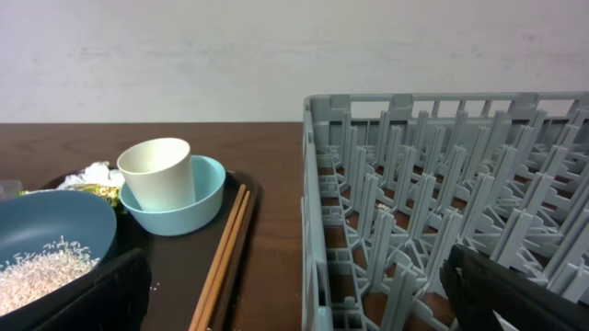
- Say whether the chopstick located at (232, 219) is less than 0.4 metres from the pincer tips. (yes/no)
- Yes
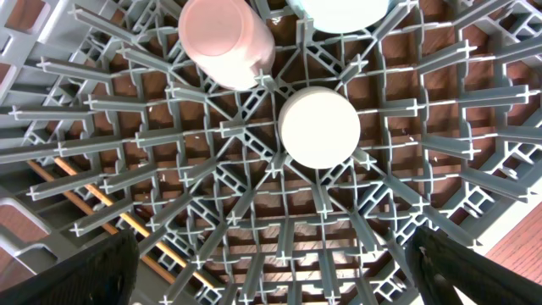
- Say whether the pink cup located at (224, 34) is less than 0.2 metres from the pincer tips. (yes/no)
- Yes
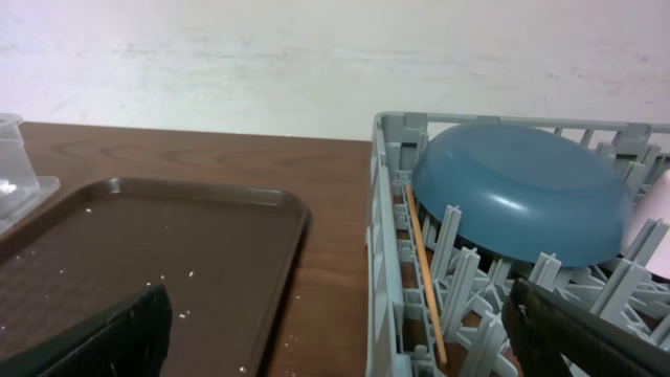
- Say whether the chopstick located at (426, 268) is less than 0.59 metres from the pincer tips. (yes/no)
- Yes
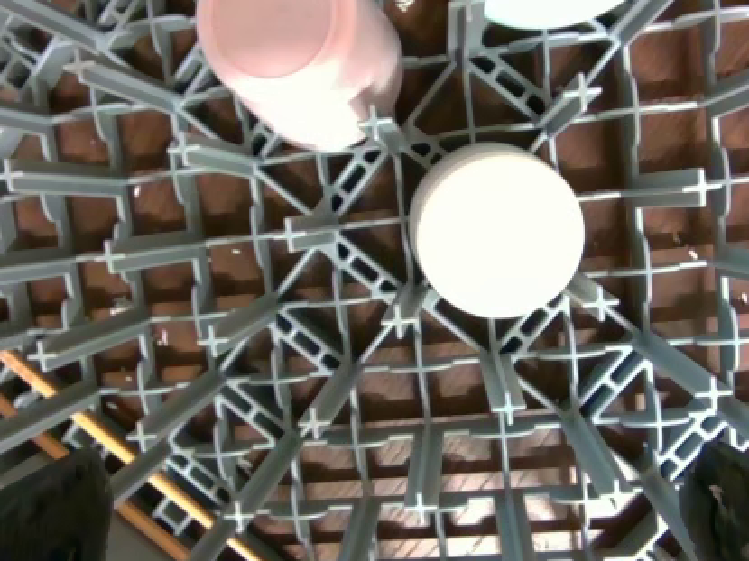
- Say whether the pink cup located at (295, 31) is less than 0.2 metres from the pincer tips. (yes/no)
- Yes
